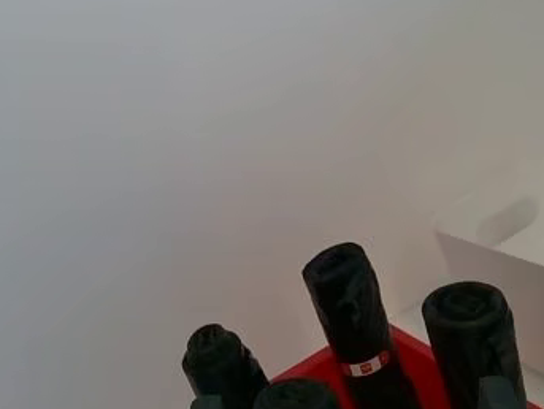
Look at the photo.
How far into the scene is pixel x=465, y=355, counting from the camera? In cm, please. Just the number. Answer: 30.5
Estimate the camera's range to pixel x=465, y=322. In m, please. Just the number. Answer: 0.302
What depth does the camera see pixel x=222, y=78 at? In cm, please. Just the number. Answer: 51.0
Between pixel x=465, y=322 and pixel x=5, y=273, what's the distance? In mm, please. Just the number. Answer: 336
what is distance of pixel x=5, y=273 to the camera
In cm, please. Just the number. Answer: 47.4
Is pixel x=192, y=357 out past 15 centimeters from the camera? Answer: Yes
